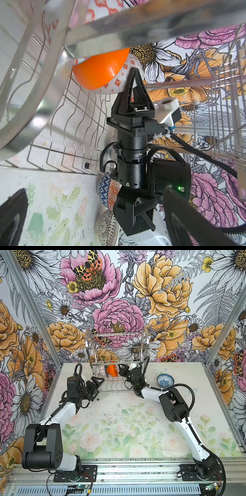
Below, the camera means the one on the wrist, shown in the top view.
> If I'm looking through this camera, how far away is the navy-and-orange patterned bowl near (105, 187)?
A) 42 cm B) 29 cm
A
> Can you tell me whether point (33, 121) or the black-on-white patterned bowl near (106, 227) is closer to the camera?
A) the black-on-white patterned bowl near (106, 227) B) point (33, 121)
B
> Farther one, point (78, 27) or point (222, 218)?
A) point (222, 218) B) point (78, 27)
A
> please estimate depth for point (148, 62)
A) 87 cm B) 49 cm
B
